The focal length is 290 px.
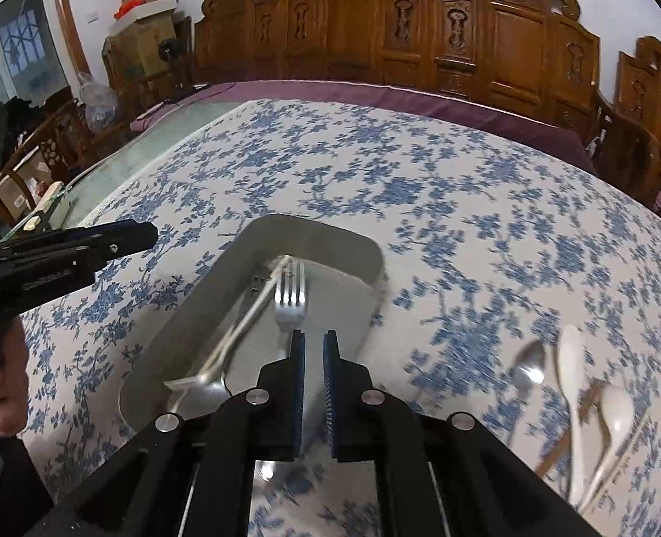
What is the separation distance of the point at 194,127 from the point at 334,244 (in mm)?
563

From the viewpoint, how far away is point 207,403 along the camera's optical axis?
0.192 metres

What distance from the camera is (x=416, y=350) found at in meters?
0.215

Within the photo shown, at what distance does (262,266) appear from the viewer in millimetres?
273

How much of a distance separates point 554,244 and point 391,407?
32.5 centimetres

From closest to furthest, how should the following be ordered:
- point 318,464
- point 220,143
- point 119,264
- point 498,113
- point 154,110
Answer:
1. point 318,464
2. point 119,264
3. point 220,143
4. point 498,113
5. point 154,110

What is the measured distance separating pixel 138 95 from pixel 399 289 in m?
1.788

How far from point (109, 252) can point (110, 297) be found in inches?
7.77

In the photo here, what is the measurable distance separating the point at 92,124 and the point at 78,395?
5.638 feet

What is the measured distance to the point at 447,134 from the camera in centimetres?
44.3

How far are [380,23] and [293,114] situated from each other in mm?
805

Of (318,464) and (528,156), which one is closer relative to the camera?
(318,464)

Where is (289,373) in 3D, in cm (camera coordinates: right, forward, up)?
(-1.3, 9.2, -3.5)

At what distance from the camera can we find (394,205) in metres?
0.326

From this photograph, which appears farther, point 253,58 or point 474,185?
point 253,58

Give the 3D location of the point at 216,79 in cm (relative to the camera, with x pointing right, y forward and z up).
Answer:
(-65.9, 137.1, 113.0)

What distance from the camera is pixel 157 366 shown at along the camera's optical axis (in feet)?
0.593

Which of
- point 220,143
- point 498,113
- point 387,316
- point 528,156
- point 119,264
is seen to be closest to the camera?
point 387,316

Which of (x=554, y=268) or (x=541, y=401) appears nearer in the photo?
(x=541, y=401)

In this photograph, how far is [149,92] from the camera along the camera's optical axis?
1211 mm

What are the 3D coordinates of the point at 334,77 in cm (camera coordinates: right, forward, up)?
(2.9, 108.8, 84.6)

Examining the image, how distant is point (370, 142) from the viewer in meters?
0.429

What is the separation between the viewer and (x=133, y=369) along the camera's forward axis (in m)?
0.159
